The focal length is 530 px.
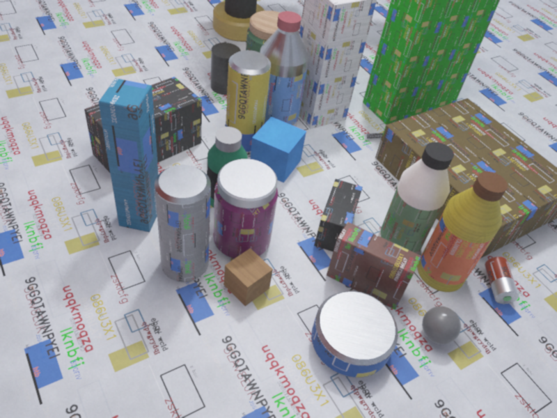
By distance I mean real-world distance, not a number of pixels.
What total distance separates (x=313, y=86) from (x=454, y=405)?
0.450 metres

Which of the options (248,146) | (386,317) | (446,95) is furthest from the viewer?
(446,95)

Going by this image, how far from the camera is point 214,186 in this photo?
637 millimetres

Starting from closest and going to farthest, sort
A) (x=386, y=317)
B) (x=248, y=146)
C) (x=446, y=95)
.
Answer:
1. (x=386, y=317)
2. (x=248, y=146)
3. (x=446, y=95)

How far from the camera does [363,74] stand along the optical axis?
0.913 metres

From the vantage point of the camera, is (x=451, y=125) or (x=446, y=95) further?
(x=446, y=95)

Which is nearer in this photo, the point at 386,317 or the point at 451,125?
the point at 386,317

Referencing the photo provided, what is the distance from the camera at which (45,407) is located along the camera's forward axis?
0.477m

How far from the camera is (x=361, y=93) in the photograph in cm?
87.5

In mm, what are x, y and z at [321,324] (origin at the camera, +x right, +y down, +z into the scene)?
(43, 116, 527)

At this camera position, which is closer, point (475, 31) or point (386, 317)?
point (386, 317)

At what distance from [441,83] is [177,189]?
1.679 ft

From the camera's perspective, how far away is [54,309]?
544mm

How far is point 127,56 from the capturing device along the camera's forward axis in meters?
0.870

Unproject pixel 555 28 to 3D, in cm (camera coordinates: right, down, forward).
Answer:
(58.8, -38.2, 112.0)

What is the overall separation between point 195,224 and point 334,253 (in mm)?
160

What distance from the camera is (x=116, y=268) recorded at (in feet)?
1.926

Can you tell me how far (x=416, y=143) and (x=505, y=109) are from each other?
0.286 m

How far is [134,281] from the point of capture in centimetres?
57.9

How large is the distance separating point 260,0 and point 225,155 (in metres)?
0.575

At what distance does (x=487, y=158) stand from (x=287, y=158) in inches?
10.38

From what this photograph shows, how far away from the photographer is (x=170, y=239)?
1.734 ft

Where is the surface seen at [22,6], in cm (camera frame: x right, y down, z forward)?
(-45.5, -36.0, 93.9)
